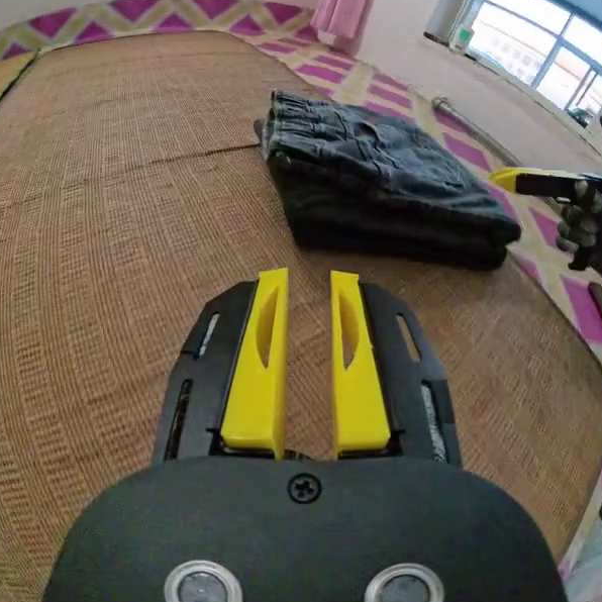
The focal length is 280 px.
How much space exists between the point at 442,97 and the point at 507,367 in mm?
1196

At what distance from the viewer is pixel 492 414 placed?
266mm

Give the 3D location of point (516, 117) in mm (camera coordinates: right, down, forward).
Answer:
(831, -687, 748)

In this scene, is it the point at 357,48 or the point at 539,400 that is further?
the point at 357,48

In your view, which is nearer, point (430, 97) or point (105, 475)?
point (105, 475)

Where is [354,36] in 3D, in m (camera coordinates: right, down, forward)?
(0.264, -1.382, 1.074)

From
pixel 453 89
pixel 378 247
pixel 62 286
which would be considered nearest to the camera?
pixel 62 286

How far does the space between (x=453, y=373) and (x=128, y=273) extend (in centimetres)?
36.2

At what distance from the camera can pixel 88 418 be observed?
18.9 cm

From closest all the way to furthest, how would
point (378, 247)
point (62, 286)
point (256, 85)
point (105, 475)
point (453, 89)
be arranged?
point (105, 475) → point (62, 286) → point (378, 247) → point (256, 85) → point (453, 89)

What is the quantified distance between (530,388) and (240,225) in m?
0.437

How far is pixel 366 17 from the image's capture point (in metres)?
0.968

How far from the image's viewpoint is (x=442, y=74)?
878 mm

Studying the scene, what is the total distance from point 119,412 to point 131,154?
372mm

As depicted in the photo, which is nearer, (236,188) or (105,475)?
(105,475)

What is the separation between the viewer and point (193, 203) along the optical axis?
33.4 centimetres

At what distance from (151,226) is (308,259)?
190 millimetres

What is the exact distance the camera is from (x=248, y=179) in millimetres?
381

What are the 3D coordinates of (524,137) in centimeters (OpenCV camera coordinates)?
(85.8, -60.6, 76.0)

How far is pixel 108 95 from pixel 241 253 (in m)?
0.563

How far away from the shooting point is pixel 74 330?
22.1cm

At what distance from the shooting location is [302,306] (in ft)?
0.960

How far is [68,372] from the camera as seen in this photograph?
20.1 centimetres
